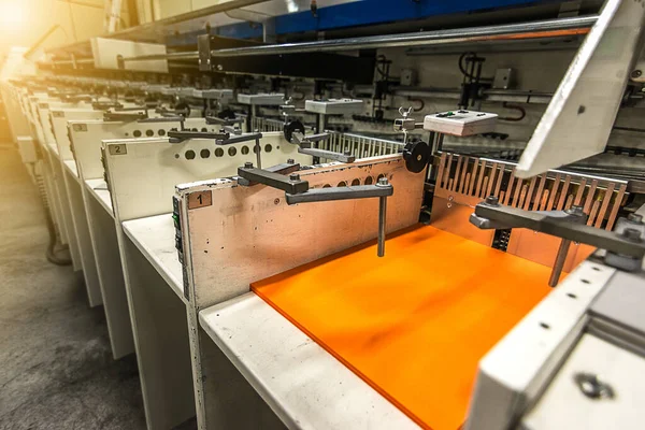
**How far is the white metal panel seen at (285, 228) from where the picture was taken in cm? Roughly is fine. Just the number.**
70

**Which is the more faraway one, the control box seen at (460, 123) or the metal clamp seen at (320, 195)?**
control box

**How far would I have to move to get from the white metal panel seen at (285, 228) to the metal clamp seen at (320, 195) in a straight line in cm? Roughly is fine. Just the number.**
15

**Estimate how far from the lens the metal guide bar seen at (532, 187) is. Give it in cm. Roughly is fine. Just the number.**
74

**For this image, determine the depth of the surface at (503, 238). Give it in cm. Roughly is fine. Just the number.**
82

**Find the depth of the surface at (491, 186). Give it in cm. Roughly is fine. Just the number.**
79

